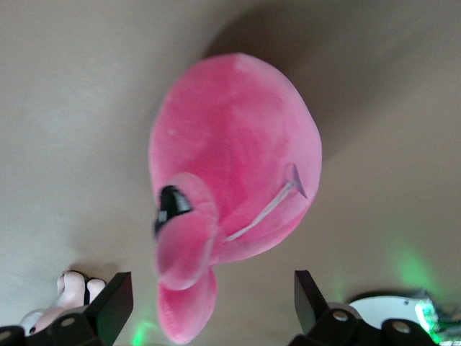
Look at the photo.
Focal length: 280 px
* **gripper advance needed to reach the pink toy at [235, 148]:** 3.5 cm.
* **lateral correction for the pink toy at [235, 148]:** Right.
